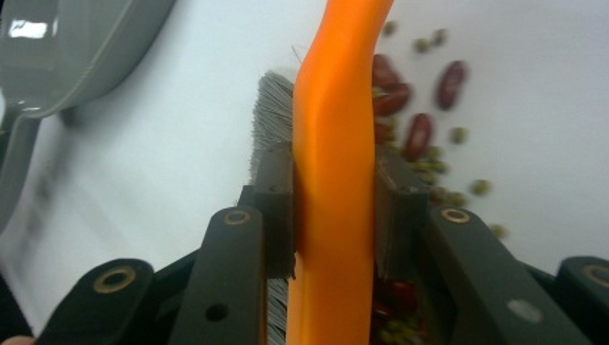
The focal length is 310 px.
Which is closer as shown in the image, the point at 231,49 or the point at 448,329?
the point at 448,329

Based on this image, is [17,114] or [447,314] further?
[17,114]

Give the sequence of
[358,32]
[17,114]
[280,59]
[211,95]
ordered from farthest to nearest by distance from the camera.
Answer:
[17,114] → [211,95] → [280,59] → [358,32]

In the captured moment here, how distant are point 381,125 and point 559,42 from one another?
0.191 ft

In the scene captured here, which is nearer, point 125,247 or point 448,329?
point 448,329

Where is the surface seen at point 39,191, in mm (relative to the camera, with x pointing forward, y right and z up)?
(264, -226, -17)

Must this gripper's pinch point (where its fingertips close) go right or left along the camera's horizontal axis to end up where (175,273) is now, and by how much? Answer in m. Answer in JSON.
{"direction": "left", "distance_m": 0.036}

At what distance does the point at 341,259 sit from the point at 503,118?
0.070 metres

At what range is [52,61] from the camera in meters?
0.250

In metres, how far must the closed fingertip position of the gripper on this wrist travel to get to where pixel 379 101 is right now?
0.039

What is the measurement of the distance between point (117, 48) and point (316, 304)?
7.01 inches

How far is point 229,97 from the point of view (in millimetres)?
161

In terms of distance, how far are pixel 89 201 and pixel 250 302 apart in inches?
8.94

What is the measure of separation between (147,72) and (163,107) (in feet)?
0.100

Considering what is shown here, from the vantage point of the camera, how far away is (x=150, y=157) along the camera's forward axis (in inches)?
7.51

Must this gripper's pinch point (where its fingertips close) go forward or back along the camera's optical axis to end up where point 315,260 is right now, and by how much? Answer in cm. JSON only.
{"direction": "back", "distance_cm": 3.0}

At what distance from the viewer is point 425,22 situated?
0.374 feet

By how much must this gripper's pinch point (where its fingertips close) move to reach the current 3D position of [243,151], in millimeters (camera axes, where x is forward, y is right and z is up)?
(41, -38, 17)

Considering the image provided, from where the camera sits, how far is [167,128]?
18.4 centimetres

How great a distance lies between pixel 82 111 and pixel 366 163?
9.68 inches

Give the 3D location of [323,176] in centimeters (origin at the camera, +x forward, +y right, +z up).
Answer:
(8.0, 0.5, -0.1)

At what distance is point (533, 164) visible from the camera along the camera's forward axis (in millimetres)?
95

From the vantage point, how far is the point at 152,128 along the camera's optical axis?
191 mm

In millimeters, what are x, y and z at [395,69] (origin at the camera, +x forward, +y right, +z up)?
(118, 35, 39)

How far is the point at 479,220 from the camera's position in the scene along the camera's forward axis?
0.228ft

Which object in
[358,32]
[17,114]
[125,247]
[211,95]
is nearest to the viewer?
[358,32]

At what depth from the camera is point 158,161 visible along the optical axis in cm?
18.6
